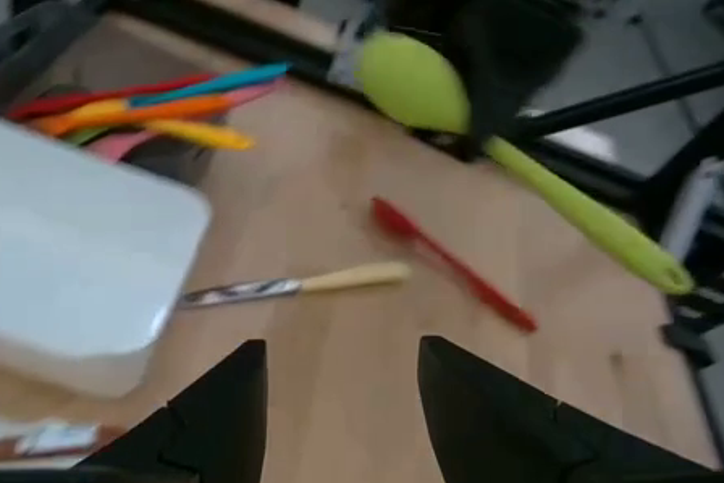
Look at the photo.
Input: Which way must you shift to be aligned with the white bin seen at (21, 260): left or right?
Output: Left!
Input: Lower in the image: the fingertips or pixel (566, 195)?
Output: The fingertips are lower in the image.
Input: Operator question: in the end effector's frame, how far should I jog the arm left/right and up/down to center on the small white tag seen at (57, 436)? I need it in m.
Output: It's 0.117 metres left and 0.101 metres down.
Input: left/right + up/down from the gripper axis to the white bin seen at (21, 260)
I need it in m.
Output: Move the gripper 0.210 metres left and 0.074 metres down.
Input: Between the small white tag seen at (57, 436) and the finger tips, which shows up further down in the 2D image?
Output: The small white tag seen at (57, 436) is further down in the 2D image.
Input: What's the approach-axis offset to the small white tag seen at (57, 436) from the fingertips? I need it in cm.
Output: Around 10.0 centimetres to go.
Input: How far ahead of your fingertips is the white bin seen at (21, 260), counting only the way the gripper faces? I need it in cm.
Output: The white bin seen at (21, 260): 26.6 centimetres.
